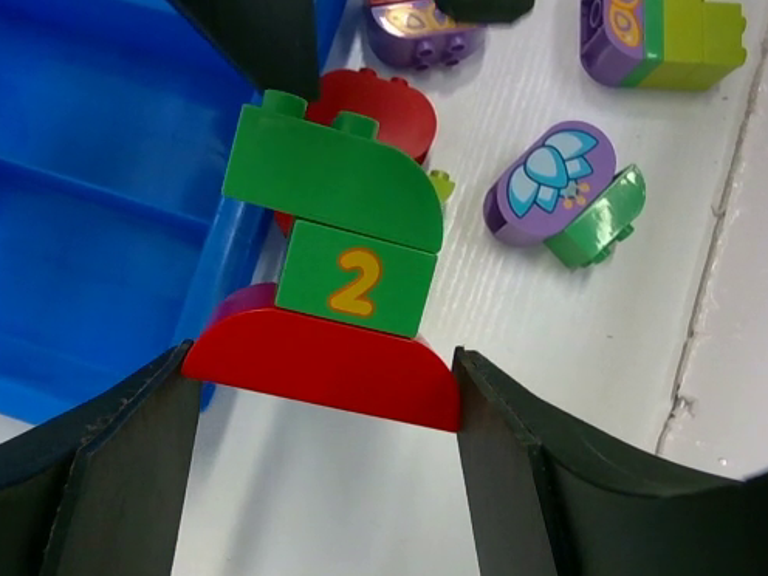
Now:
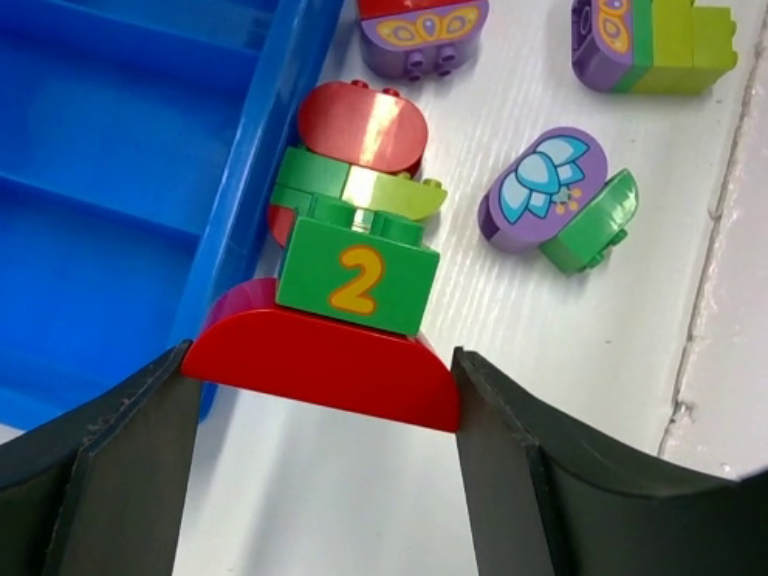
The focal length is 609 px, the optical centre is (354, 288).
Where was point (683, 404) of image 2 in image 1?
[683, 400]
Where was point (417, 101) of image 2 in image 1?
[425, 90]
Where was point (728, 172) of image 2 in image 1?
[732, 169]
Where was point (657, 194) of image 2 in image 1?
[662, 190]
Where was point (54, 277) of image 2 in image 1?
[52, 263]
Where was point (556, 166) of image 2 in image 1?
[565, 160]
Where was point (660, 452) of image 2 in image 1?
[659, 448]
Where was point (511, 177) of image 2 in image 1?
[520, 170]
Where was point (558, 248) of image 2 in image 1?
[564, 242]
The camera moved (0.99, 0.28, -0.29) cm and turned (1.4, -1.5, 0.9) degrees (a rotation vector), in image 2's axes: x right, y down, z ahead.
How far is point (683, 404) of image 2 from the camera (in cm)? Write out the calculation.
Same point in image 1: (683, 400)
Lens distortion: small
Corrected for the turn = (683, 400) rotated by (-1.4, 1.5, -0.9) degrees = (707, 412)
Disparity in x = 707 - 683 = 24 px
Pixels from centre = 707 - 354 = 353 px
Depth = (focal length * move right - pixels from centre * move ahead) / disparity = (609 * 0.99 - 353 * (-0.29)) / 24 = (602.91 - (-102.37)) / 24 = 705.28 / 24 = 29.4 cm
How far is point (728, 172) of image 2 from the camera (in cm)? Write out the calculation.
Same point in image 1: (732, 169)
Lens distortion: small
Corrected for the turn = (732, 169) rotated by (-1.4, 1.5, -0.9) degrees = (751, 176)
Disparity in x = 751 - 728 = 23 px
Pixels from centre = 751 - 354 = 397 px
Depth = (focal length * move right - pixels from centre * move ahead) / disparity = (609 * 0.99 - 397 * (-0.29)) / 23 = (602.91 - (-115.13)) / 23 = 718.04 / 23 = 31.2 cm
